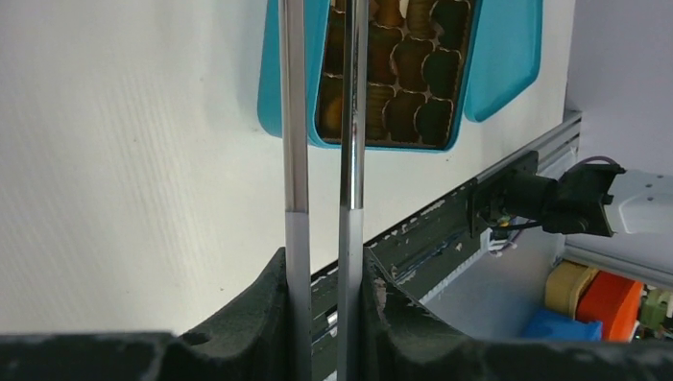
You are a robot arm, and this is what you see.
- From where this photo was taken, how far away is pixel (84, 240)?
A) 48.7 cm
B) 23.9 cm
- B
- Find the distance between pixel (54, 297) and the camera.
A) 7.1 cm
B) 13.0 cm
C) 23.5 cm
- C
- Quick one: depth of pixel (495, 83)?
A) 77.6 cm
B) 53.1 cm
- B
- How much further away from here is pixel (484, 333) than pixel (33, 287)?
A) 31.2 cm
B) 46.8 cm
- B
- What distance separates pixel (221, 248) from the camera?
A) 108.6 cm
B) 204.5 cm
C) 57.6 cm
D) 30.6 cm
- D
